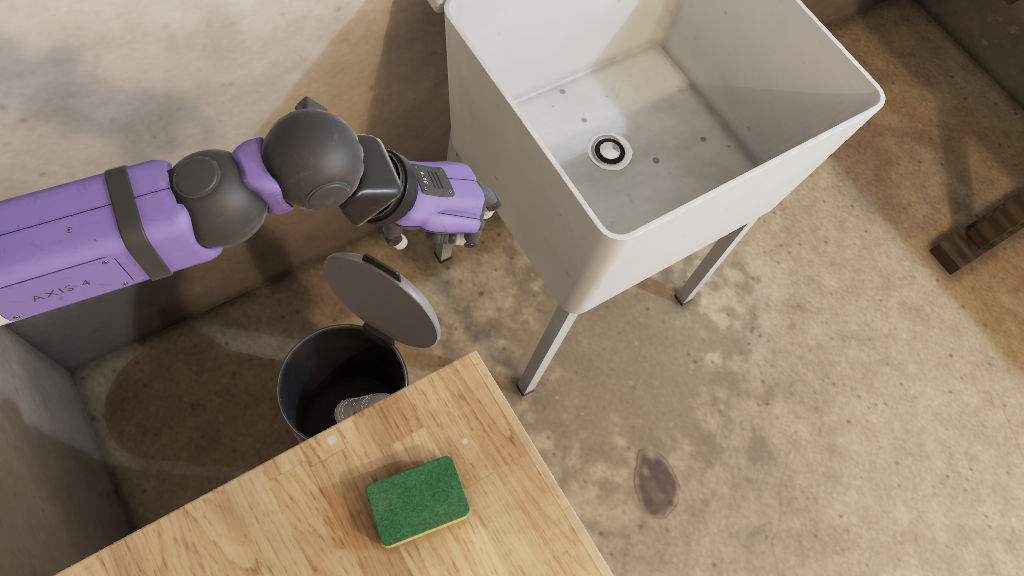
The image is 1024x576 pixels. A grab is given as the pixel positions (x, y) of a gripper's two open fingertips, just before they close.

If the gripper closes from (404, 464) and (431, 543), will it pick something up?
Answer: Yes

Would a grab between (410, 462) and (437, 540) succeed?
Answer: Yes

